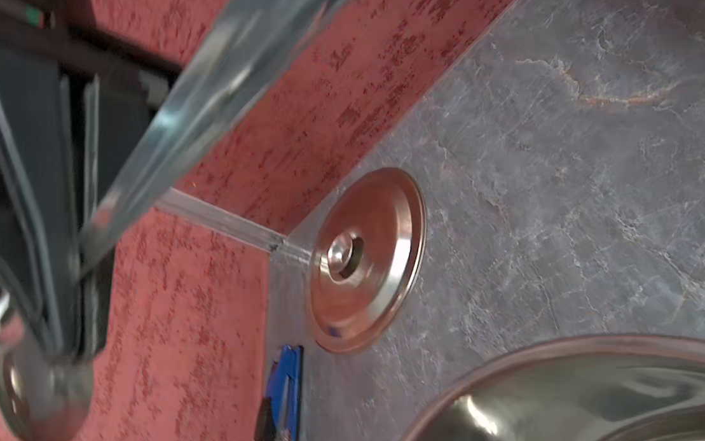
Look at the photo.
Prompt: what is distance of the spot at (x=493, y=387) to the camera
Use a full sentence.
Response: The spot at (x=493, y=387) sits 222 mm from the camera.

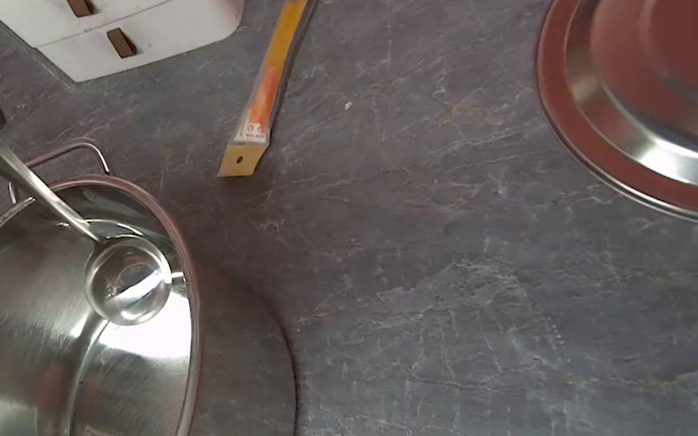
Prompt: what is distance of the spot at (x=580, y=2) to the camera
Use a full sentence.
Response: The spot at (x=580, y=2) sits 468 mm from the camera.

